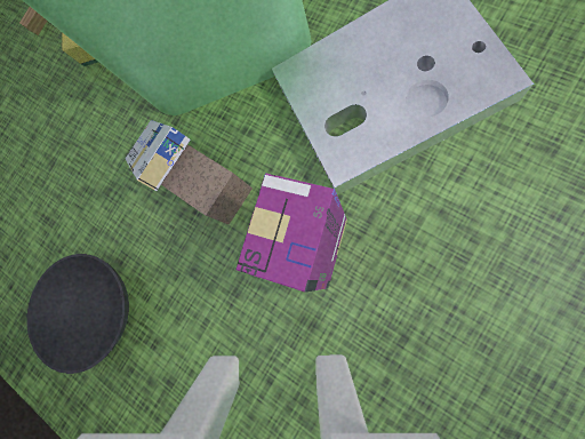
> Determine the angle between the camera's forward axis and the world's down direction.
Approx. 16 degrees
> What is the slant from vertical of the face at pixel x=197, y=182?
Approx. 90 degrees
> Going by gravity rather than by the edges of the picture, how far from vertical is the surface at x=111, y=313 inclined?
Approx. 90 degrees
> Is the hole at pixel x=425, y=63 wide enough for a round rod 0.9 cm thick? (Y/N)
Y
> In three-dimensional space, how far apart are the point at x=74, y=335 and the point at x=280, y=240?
Approx. 32.8 cm
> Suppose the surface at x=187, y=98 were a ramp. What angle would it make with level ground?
Approx. 90 degrees
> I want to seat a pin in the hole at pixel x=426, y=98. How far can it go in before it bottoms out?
Approx. 0.9 cm
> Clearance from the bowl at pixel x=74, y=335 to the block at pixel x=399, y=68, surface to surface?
Approx. 25.4 cm
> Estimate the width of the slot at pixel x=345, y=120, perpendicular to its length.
Approx. 2.5 cm
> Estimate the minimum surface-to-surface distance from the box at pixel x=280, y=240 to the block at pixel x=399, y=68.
Approx. 2.4 cm
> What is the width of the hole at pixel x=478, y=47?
Approx. 1.3 cm
